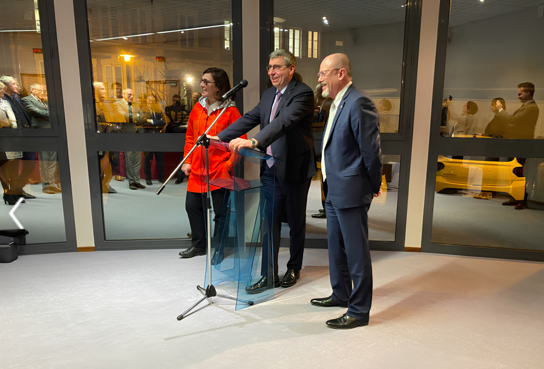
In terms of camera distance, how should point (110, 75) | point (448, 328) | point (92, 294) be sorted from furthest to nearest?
point (110, 75)
point (92, 294)
point (448, 328)

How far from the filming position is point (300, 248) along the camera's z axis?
287 centimetres

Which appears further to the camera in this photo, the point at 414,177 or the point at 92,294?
the point at 414,177

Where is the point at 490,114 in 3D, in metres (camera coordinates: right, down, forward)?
(2.06, -0.66, 3.41)

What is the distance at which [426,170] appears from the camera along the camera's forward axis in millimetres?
3492

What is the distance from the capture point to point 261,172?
8.89ft

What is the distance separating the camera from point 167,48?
3.42 m

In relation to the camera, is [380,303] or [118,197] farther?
[118,197]

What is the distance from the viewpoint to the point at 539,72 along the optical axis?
10.8ft

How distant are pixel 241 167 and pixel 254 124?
0.55 m

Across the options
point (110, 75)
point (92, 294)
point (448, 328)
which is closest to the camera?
point (448, 328)

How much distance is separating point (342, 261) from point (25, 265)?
2755 mm

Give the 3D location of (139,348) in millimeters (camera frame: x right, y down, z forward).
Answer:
(-735, 909, 2006)

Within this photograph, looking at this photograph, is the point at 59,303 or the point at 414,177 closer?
the point at 59,303

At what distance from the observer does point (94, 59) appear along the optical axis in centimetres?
334

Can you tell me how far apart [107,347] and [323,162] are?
1650 millimetres

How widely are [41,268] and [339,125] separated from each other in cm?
279

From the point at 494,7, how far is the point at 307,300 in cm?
304

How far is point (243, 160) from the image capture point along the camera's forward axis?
2.41m

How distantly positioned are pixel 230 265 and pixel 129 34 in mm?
2343

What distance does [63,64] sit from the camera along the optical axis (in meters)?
3.26

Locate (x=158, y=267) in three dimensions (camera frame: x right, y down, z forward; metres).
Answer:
(-1.00, 0.72, 3.18)

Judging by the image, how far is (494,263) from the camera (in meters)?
3.33
